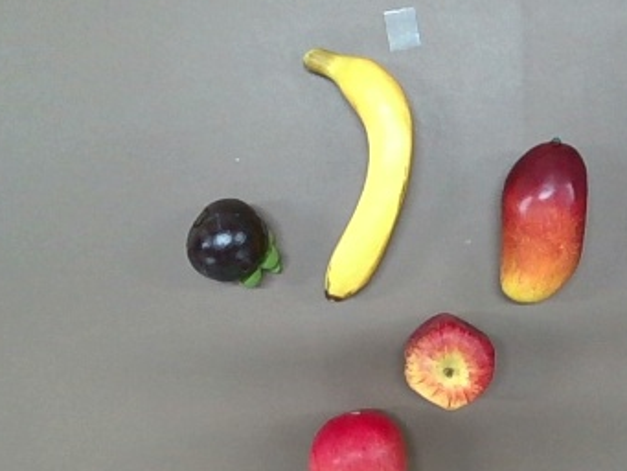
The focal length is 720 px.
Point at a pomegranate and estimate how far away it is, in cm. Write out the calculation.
Pixel: (359, 462)
Opposite edges: (309, 464), (409, 464)
Size in pixels = 409 - 309 = 100 px
Actual size ~ 7.6 cm
Depth = focal length * actual size / size in pixels = 720 * 7.6 / 100 = 54.7 cm
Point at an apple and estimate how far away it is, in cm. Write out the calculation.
Pixel: (449, 359)
Opposite edges: (411, 337), (486, 387)
Size in pixels = sqrt((486 - 411)**2 + (387 - 337)**2) = 90 px
Actual size ~ 6.6 cm
Depth = focal length * actual size / size in pixels = 720 * 6.6 / 90 = 52.8 cm
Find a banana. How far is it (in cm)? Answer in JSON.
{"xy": [377, 173], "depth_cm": 53.1}
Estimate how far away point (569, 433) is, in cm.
59.3
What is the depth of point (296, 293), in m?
0.578
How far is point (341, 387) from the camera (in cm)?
58.9
